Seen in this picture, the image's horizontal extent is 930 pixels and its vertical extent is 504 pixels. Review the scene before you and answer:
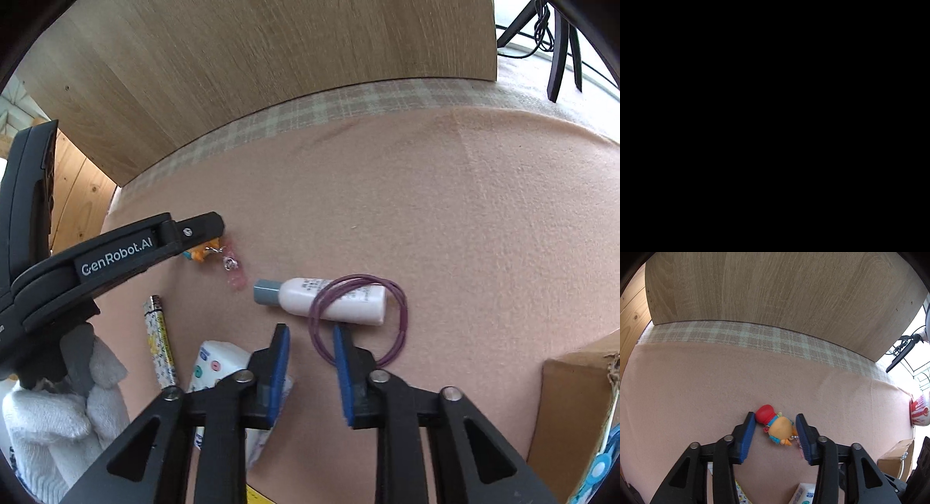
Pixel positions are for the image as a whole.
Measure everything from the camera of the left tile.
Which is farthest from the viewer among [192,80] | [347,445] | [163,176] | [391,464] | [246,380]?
[163,176]

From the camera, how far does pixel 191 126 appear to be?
0.724 ft

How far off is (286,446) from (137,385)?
0.175m

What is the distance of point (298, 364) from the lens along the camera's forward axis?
13.1 centimetres

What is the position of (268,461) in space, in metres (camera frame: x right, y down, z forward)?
(-0.028, 0.128, 0.119)

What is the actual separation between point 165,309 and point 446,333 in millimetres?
213

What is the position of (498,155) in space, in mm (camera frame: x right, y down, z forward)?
(133, -80, 115)

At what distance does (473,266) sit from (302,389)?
0.394ft

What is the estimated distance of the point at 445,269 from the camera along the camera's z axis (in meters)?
0.116

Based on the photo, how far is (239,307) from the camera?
0.155m

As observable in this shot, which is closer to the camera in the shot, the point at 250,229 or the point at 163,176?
the point at 250,229

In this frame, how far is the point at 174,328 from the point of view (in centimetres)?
17.2

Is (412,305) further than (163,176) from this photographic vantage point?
No

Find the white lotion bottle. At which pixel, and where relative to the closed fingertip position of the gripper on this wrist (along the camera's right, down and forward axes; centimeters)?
(352, 310), offset (1.9, -1.7, -1.8)

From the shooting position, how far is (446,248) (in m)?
0.119

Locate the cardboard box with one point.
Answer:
(573, 407)

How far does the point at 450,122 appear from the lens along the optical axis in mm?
134

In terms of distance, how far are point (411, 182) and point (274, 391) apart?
13.7cm

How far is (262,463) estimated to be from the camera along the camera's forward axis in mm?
120
